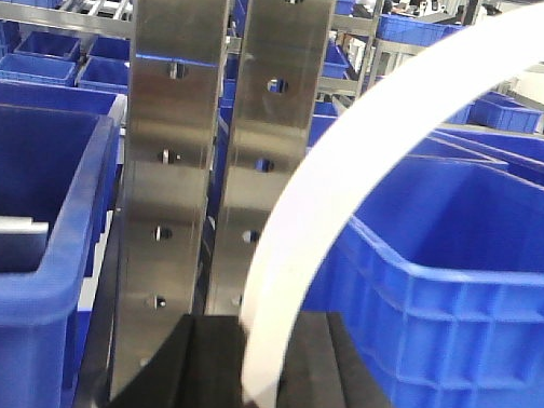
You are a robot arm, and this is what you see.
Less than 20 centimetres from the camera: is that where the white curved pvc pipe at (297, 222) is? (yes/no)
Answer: yes
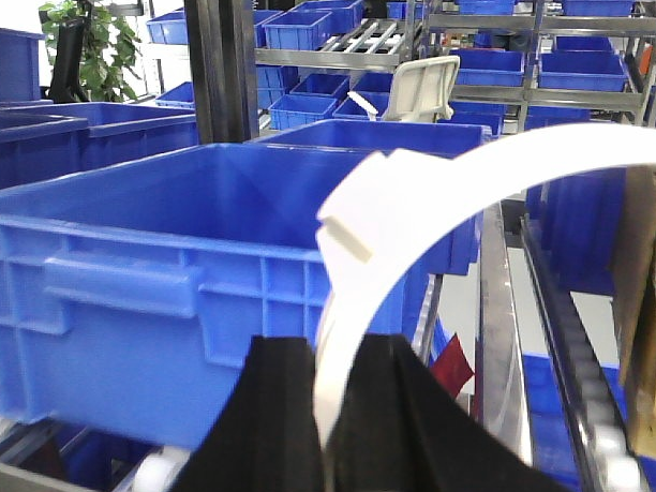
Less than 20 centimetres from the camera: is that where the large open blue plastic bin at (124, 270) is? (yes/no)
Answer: no
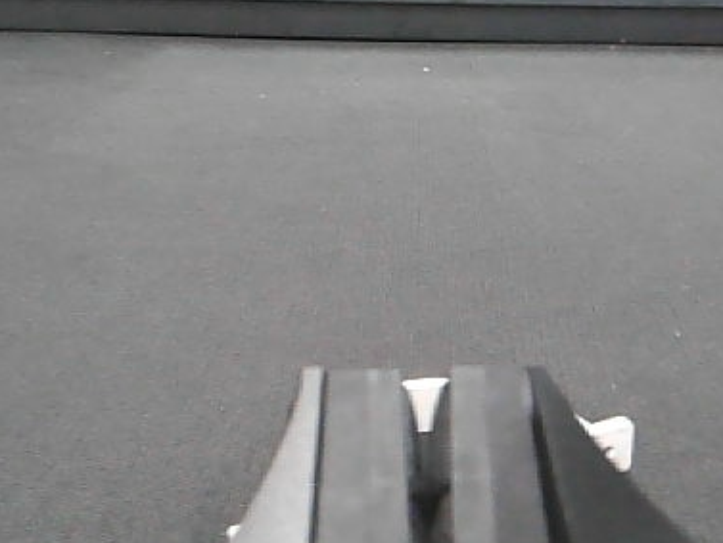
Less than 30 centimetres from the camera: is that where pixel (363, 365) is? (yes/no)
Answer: no
